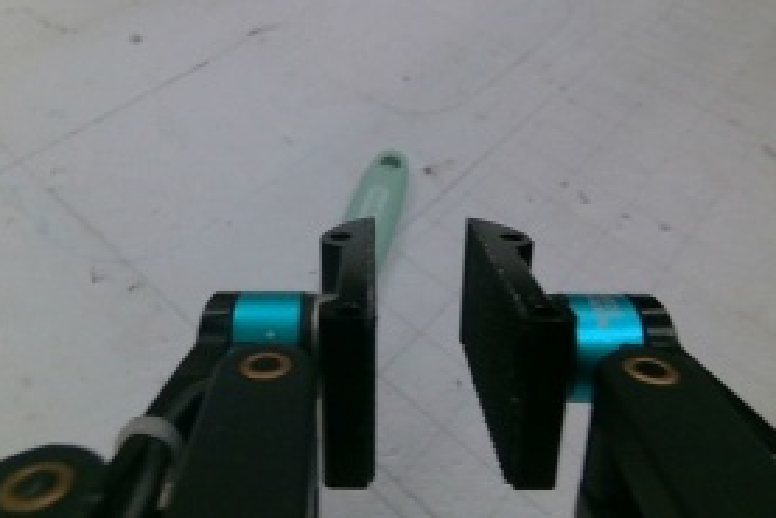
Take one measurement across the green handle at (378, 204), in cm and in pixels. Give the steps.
Physical size: about 1.9 cm
Opposite edges: (354, 196), (401, 213)
Size in the image = sqrt((401 - 354)^2 + (213 - 196)^2) = 50 px
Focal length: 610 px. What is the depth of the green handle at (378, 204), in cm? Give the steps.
Depth = focal length * physical size / size in the image = 610 * 1.9 / 50 = 23.2 cm
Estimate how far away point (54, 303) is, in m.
0.19
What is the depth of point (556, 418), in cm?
7.7
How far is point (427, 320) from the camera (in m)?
0.19
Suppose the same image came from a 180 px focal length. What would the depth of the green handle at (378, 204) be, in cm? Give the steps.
Depth = focal length * physical size / size in the image = 180 * 1.9 / 50 = 6.8 cm
